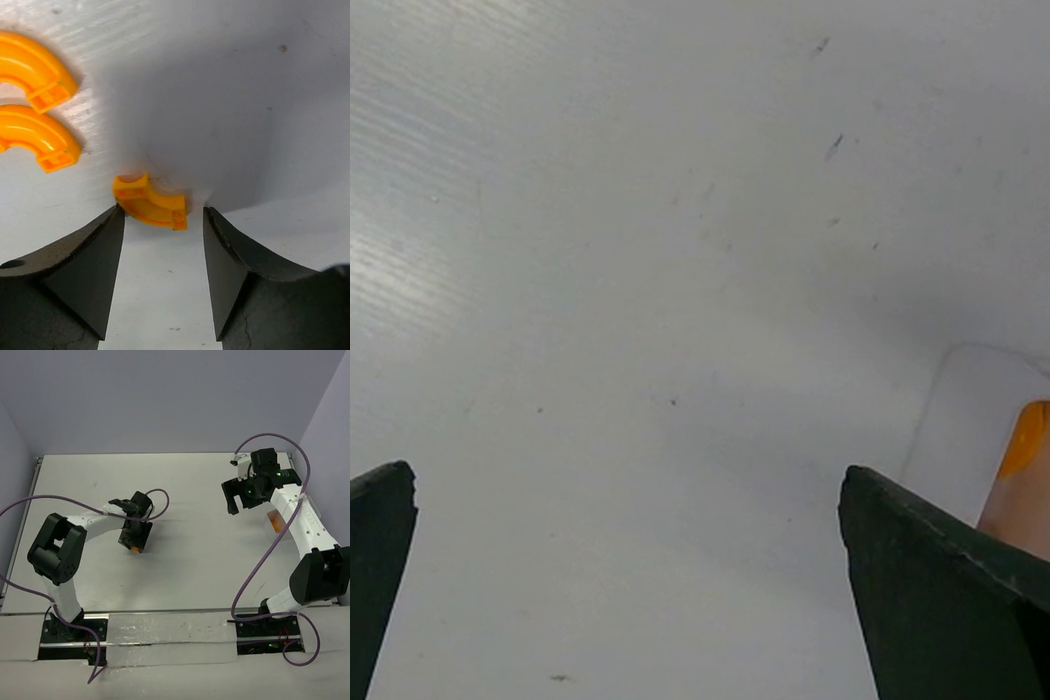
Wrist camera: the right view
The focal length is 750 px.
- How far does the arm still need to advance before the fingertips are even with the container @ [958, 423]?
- About 0.094 m along the axis.
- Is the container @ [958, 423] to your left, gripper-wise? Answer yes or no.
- No
